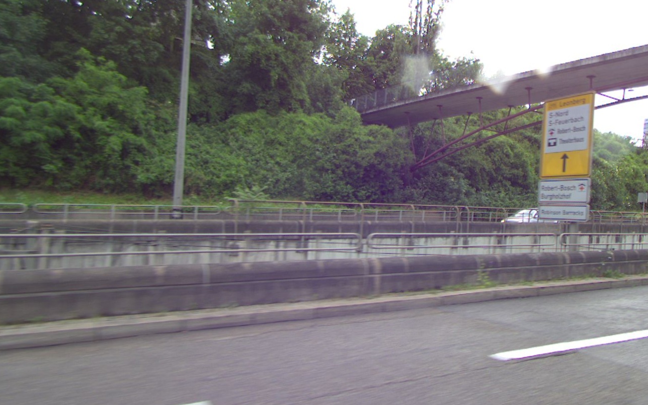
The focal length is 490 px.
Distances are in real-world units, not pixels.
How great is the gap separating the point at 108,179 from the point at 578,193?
20.8 metres

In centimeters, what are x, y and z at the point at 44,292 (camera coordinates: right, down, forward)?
(-332, 105, 637)

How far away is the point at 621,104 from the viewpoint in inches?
432

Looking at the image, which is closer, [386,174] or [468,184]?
[386,174]

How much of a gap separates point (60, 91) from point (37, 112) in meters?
1.32

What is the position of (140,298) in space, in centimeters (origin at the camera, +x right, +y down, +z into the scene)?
(-238, 121, 678)

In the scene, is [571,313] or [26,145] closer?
[571,313]

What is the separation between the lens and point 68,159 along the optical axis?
26.6 m

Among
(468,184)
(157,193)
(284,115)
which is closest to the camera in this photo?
(157,193)

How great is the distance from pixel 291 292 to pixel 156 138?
21.3m

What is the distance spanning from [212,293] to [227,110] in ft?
93.7

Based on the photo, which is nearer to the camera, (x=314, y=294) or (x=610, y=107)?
(x=314, y=294)

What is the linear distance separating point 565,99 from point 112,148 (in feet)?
65.3

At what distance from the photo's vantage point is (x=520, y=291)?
938cm

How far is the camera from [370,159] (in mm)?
29060

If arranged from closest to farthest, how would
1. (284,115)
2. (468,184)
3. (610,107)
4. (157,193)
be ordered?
(610,107), (157,193), (284,115), (468,184)

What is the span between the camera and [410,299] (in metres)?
8.15

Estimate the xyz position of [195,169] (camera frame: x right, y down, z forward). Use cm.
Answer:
(-654, -161, 2647)

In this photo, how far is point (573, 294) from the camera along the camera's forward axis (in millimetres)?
9157

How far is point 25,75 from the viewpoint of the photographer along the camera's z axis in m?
25.2

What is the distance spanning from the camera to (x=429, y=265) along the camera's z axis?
352 inches

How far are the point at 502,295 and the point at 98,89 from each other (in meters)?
22.6

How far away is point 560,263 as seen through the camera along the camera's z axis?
10.9 metres
